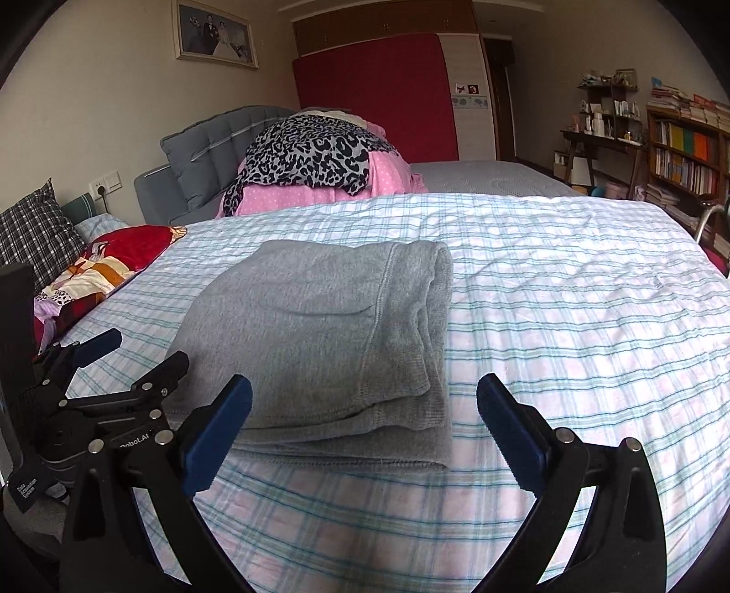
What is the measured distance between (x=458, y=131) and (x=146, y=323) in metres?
3.616

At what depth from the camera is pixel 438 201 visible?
1.603 ft

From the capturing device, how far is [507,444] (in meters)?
0.075

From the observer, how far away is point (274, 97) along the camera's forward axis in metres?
2.246

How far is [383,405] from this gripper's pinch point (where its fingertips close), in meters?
0.036

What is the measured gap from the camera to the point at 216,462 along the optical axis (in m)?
0.070

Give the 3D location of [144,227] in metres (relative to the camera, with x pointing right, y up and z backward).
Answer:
(-0.601, 0.199, -0.587)

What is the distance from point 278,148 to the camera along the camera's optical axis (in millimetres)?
937

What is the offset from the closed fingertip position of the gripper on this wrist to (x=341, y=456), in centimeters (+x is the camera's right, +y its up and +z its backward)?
(-1.4, -6.2, -2.7)

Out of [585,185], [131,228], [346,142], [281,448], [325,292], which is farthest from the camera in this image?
[585,185]

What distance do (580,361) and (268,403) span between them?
243 millimetres

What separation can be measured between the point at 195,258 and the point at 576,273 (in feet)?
2.212

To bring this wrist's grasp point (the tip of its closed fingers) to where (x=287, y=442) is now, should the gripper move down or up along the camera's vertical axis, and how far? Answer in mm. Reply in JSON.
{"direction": "down", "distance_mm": 49}

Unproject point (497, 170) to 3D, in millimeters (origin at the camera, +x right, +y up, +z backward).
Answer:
(987, 932, -1715)

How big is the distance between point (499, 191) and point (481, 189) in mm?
99

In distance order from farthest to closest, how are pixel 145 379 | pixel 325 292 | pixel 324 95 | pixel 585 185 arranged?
pixel 324 95
pixel 585 185
pixel 325 292
pixel 145 379

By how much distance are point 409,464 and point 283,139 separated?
3.867ft

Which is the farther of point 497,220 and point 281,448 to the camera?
point 497,220

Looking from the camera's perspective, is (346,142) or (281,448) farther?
(346,142)

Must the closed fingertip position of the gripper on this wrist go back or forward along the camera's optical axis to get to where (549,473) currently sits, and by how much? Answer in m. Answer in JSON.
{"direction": "back", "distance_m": 0.077}

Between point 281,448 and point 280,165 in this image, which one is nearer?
point 281,448

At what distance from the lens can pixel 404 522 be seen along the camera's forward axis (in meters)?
0.120

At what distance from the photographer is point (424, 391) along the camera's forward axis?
0.490ft

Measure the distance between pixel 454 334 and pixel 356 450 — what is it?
0.460 feet

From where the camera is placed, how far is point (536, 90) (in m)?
2.681

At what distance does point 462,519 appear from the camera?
0.113m

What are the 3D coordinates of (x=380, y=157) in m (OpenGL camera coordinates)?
(0.066, 0.487, -0.878)
